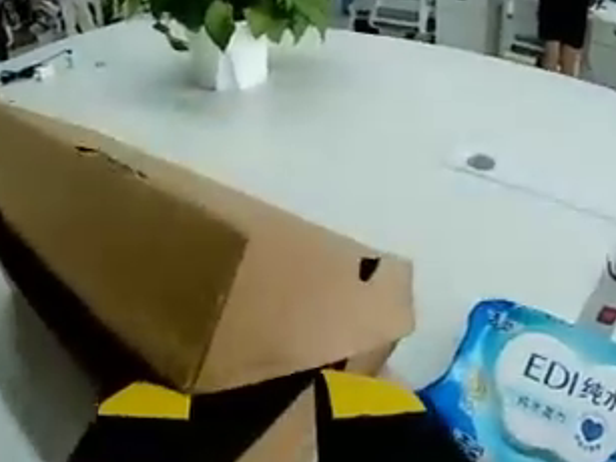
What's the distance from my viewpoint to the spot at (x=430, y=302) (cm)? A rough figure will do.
approx. 32 cm
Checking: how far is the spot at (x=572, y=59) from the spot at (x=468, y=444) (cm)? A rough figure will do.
approx. 278 cm
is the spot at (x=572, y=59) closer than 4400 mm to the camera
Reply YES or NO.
YES
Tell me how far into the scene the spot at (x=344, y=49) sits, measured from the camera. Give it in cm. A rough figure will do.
approx. 95 cm
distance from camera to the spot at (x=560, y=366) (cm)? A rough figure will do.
approx. 22 cm
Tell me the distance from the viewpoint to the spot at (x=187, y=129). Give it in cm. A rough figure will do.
approx. 58 cm
